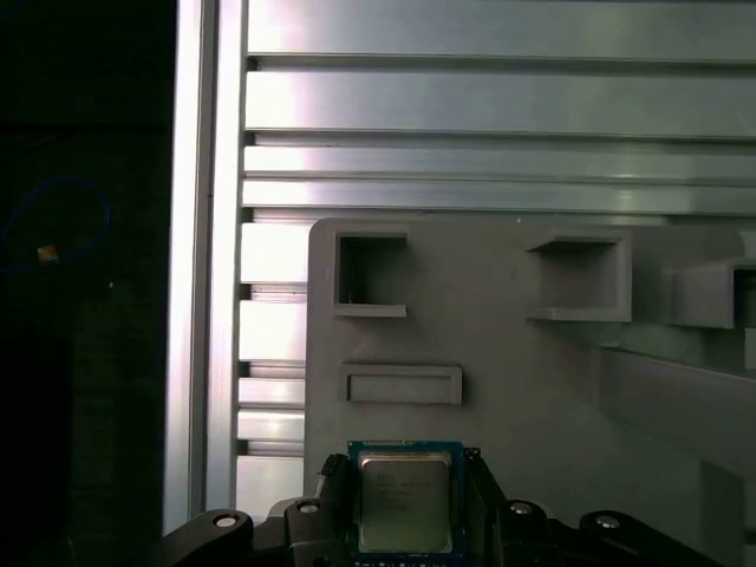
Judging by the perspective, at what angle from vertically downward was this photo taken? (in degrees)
4

